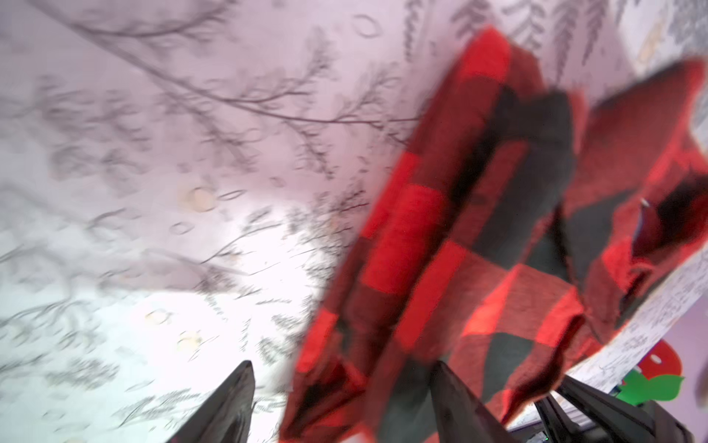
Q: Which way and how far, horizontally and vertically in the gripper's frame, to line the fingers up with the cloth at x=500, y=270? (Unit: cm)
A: Move the gripper 5.4 cm right and 3.9 cm up.
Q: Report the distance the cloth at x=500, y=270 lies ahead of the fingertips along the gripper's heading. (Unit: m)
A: About 0.007 m, forward only.
